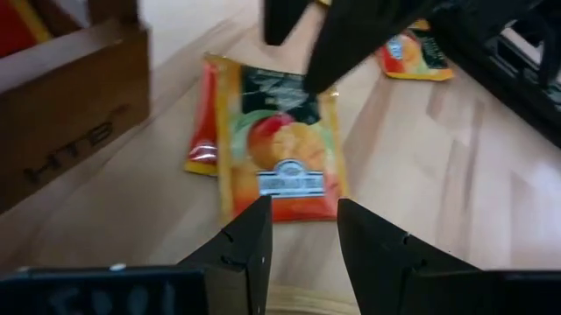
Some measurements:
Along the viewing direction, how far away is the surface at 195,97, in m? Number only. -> 0.137
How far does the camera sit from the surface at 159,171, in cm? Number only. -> 11.6
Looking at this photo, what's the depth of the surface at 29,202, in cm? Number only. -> 9.4
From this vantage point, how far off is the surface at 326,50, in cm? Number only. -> 9.6
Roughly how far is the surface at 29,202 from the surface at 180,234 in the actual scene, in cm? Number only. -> 5.0
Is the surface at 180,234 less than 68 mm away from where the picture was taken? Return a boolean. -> false
